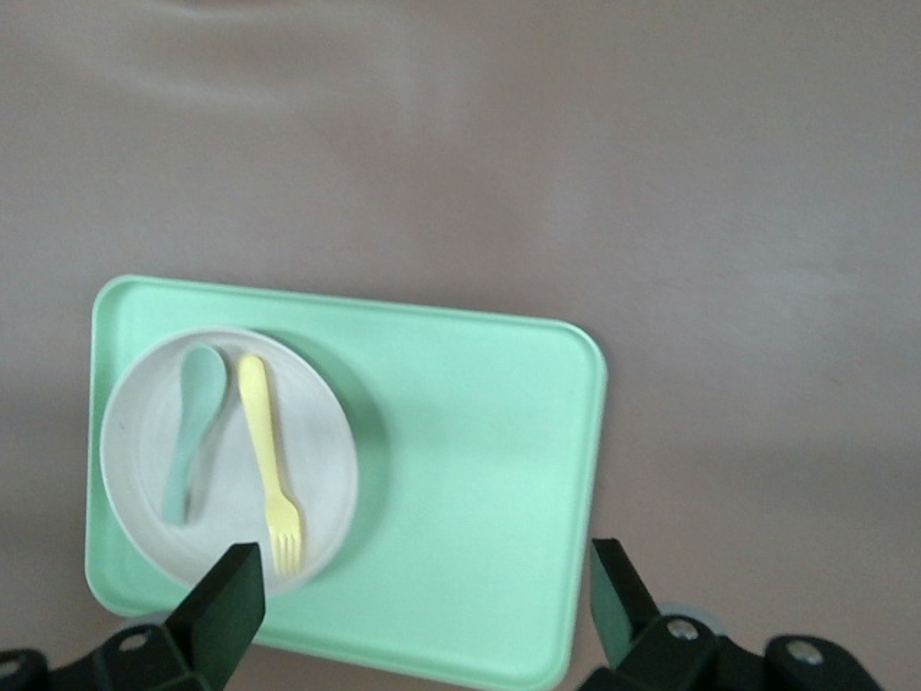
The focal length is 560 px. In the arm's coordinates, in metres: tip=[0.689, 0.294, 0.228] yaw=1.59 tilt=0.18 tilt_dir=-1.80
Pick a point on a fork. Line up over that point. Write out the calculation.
Fork: pixel (282, 517)
Where the gripper would land: (502, 411)
Gap right in the picture ≈ -0.159 m
Gap up in the picture ≈ -0.078 m
Picture right, in the arm's axes = (cos(yaw), sin(yaw)) = (cos(1.59), sin(1.59)) = (-0.019, 1.000)
Picture up, in the arm's axes = (-sin(yaw), cos(yaw)) = (-1.000, -0.019)
Move = gap right × picture right + gap up × picture up = -0.159 × (-0.019, 1.000) + (-0.078) × (-1.000, -0.019) = (0.081, -0.158) m
New position = tip + move = (0.689, 0.294) + (0.081, -0.158) = (0.770, 0.136) m
Length of the move = √(0.081² + (-0.158)²) = 0.178 m
Lined up to begin with (within 0.02 m)? 0.178 ≥ 0.02, so no
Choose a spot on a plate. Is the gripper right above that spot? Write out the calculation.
Plate: pixel (318, 461)
Where the gripper would land: (502, 411)
Gap right in the picture ≈ -0.133 m
Gap up in the picture ≈ -0.037 m
Picture right, in the arm's axes = (cos(yaw), sin(yaw)) = (cos(1.59), sin(1.59)) = (-0.019, 1.000)
Picture up, in the arm's axes = (-sin(yaw), cos(yaw)) = (-1.000, -0.019)
Move = gap right × picture right + gap up × picture up = -0.133 × (-0.019, 1.000) + (-0.037) × (-1.000, -0.019) = (0.040, -0.132) m
New position = tip + move = (0.689, 0.294) + (0.040, -0.132) = (0.729, 0.162) m
Length of the move = √(0.040² + (-0.132)²) = 0.138 m
Lined up (within 0.02 m)? 0.138 ≥ 0.02, so no
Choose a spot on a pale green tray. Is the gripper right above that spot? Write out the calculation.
Pale green tray: pixel (449, 583)
Where the gripper would land: (502, 411)
Gap right in the picture ≈ -0.038 m
Gap up in the picture ≈ -0.125 m
Picture right, in the arm's axes = (cos(yaw), sin(yaw)) = (cos(1.59), sin(1.59)) = (-0.019, 1.000)
Picture up, in the arm's axes = (-sin(yaw), cos(yaw)) = (-1.000, -0.019)
Move = gap right × picture right + gap up × picture up = -0.038 × (-0.019, 1.000) + (-0.125) × (-1.000, -0.019) = (0.126, -0.036) m
New position = tip + move = (0.689, 0.294) + (0.126, -0.036) = (0.815, 0.258) m
Length of the move = √(0.126² + (-0.036)²) = 0.131 m
Lined up (within 0.02 m)? 0.131 ≥ 0.02, so no
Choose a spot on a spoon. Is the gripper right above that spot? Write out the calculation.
Spoon: pixel (203, 377)
Where the gripper would land: (502, 411)
Gap right in the picture ≈ -0.209 m
Gap up in the picture ≈ 0.025 m
Picture right, in the arm's axes = (cos(yaw), sin(yaw)) = (cos(1.59), sin(1.59)) = (-0.019, 1.000)
Picture up, in the arm's axes = (-sin(yaw), cos(yaw)) = (-1.000, -0.019)
Move = gap right × picture right + gap up × picture up = -0.209 × (-0.019, 1.000) + 0.025 × (-1.000, -0.019) = (-0.021, -0.209) m
New position = tip + move = (0.689, 0.294) + (-0.021, -0.209) = (0.668, 0.085) m
Length of the move = √((-0.021)² + (-0.209)²) = 0.210 m
Lined up (within 0.02 m)? 0.210 ≥ 0.02, so no
